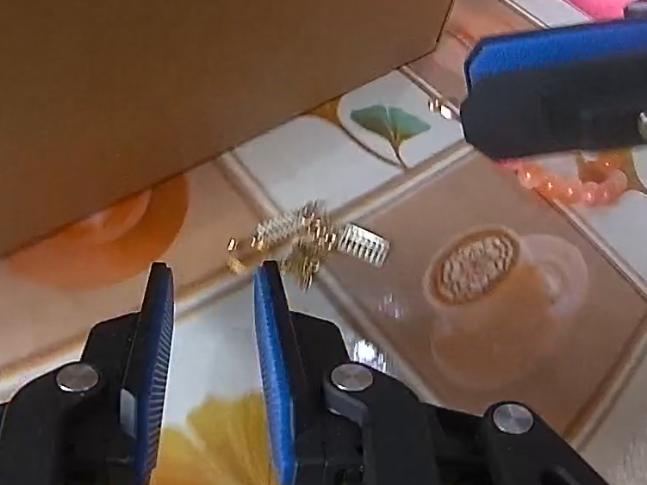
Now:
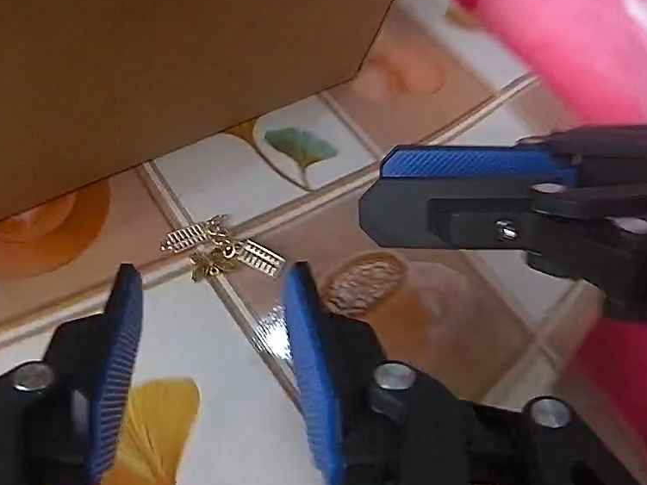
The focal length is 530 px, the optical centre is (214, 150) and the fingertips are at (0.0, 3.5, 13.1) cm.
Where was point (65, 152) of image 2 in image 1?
[134, 142]
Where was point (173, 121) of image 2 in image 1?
[250, 101]
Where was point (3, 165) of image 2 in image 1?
[68, 160]
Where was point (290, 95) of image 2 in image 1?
[372, 70]
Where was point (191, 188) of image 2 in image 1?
[279, 176]
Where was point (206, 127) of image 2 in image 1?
[287, 108]
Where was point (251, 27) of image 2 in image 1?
out of view
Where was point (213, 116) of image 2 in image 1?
[293, 96]
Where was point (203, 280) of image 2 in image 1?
[302, 274]
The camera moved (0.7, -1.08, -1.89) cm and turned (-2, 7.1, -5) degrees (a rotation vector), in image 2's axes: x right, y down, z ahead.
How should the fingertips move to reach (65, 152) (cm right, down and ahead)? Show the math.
In image 1: (134, 142)
Lens distortion: small
Corrected for the turn = (134, 142) rotated by (2, -7.1, 5) degrees = (67, 113)
Shift in y = 113 - 152 = -39 px
Pixels from centre = 113 - 150 = -37 px
Depth = (focal length · move down - pixels from centre · move ahead) / shift = (530 · (-1.08) - (-37) · (-1.89)) / (-39) = (-572.4 - 69.93) / (-39) = -642.33 / (-39) = 16.5 cm
Right of the camera ≈ -4.8 cm
Down from the camera ≈ 0.1 cm
From the fingertips = (right, down, depth) - fingertips = (-4.8, 0.1, 16.5) - (0.0, 3.5, 13.1) = (-4.8, -3.4, 3.4) cm
Would closing now pinch that exact spot? no
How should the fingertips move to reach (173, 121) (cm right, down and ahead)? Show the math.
In image 1: (250, 101)
Lens distortion: small
Corrected for the turn = (250, 101) rotated by (2, -7.1, 5) degrees = (189, 83)
Shift in y = 83 - 121 = -38 px
Pixels from centre = 83 - 150 = -67 px
Depth = (focal length · move down - pixels from centre · move ahead) / shift = (530 · (-1.08) - (-67) · (-1.89)) / (-38) = (-572.4 - 126.63) / (-38) = -699.03 / (-38) = 18.4 cm
Right of the camera = (x - centre x) · depth / focal length = (173 - 214) · 18.4 / 530 = -1.4 cm
Down from the camera = (y - centre y) · depth / focal length = (121 - 150) · 18.4 / 530 = -1.0 cm
From the fingertips = (right, down, depth) - fingertips = (-1.4, -1.0, 18.4) - (0.0, 3.5, 13.1) = (-1.4, -4.5, 5.3) cm
Would closing now pinch that exact spot? no
